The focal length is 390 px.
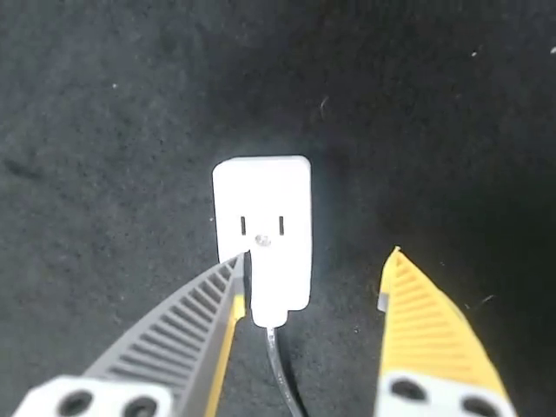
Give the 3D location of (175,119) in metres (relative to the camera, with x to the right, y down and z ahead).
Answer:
(-0.033, -0.030, 0.140)

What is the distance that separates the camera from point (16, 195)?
0.506 ft

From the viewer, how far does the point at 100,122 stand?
0.144 m

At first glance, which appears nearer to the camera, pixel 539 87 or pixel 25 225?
pixel 539 87

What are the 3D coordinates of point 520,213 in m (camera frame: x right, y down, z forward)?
(0.084, 0.003, 0.132)

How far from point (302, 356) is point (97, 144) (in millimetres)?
112

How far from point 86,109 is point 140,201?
38 mm

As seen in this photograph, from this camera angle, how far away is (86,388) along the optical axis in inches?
2.85

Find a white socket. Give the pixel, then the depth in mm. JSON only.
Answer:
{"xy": [262, 228], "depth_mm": 122}

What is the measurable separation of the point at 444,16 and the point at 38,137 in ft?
0.478

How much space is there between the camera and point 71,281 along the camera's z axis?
0.525 feet

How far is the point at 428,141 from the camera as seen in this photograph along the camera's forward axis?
131 millimetres

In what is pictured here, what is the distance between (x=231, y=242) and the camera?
0.124 m

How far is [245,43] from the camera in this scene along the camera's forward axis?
131 millimetres

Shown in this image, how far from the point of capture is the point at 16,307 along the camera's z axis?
0.166 metres

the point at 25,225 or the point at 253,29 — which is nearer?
the point at 253,29

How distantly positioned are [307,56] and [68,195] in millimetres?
102

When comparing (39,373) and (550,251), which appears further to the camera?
(39,373)

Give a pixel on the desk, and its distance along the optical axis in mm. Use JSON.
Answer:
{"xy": [105, 104], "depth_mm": 142}
